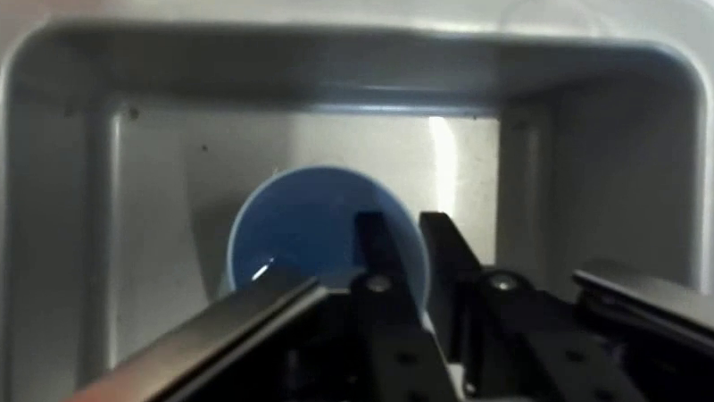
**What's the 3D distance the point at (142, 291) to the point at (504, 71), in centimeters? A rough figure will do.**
It's about 14 centimeters.

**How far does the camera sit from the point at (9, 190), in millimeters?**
I'd estimate 148 millimeters.

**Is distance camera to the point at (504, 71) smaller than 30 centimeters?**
yep

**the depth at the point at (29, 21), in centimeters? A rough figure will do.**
About 14 centimeters.

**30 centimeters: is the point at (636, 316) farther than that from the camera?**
nope

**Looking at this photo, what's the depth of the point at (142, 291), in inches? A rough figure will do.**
It's about 9 inches away.

